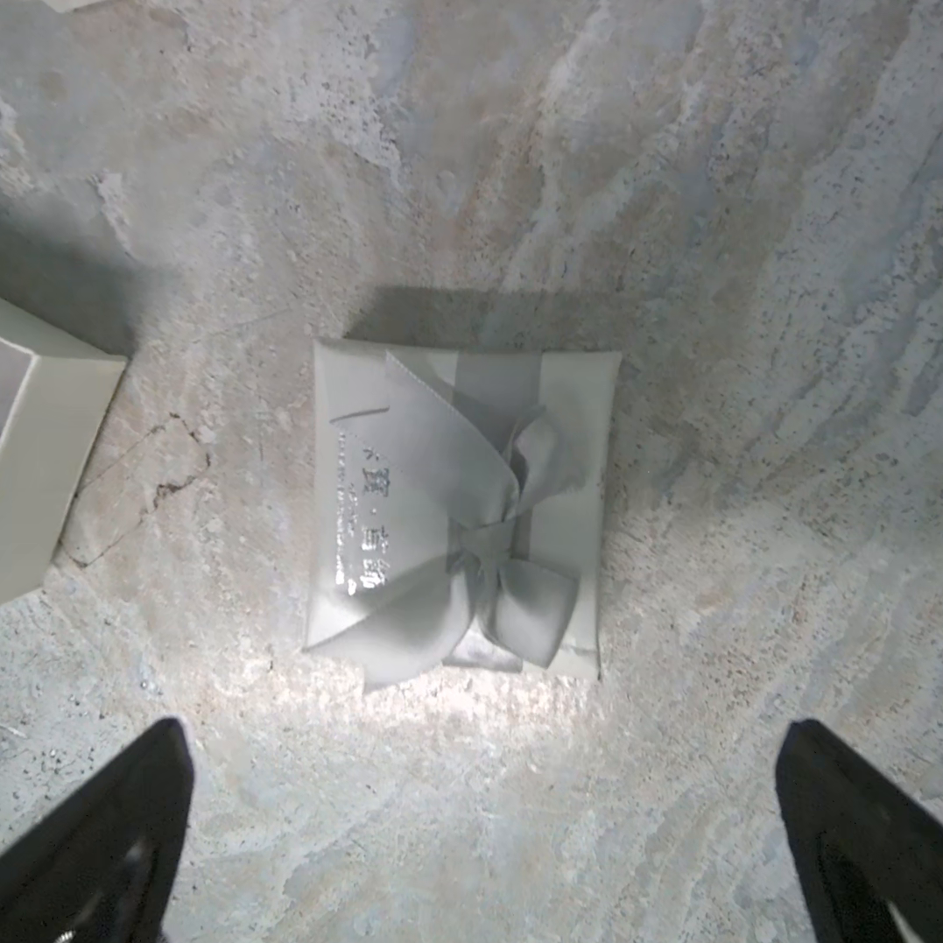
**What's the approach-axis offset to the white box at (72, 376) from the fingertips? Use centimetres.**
8.6

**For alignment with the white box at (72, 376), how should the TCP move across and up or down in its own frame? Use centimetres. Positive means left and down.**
+11.1, -2.6

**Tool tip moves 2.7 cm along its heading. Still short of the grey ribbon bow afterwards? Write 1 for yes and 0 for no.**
1

